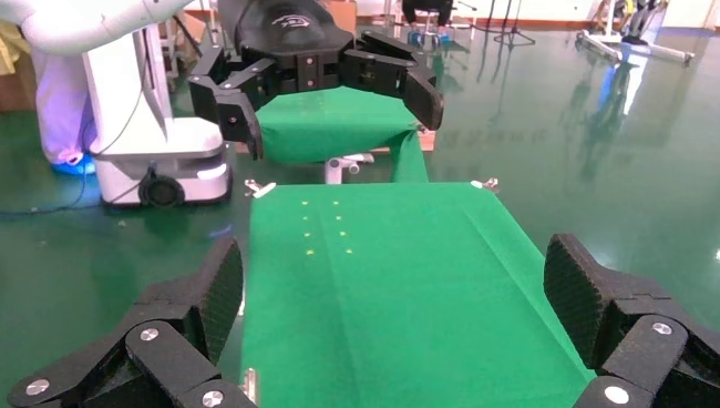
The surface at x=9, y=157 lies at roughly 2144 mm from the camera.
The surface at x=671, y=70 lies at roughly 3634 mm from the camera.
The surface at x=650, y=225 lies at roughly 1920 mm from the camera.
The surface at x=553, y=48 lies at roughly 4105 mm from the camera.
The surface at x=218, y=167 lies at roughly 1851 mm from the camera.
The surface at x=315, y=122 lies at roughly 1386 mm from the camera.
